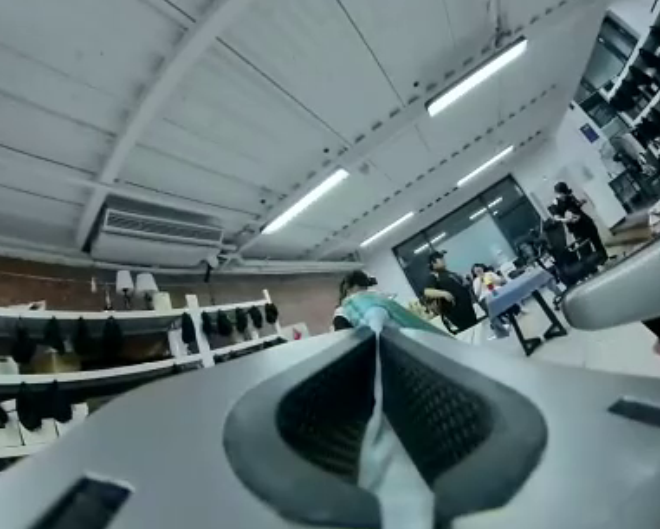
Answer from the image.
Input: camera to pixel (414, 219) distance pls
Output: 5.12 metres
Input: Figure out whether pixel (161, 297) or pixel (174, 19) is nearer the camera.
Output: Pixel (174, 19)
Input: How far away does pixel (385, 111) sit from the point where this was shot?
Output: 2.38 metres
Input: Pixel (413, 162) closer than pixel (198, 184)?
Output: No
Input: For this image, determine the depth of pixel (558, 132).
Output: 3.88 metres
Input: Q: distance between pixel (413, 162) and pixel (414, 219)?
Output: 1.71 metres
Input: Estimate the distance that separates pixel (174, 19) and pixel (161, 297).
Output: 2.20 metres
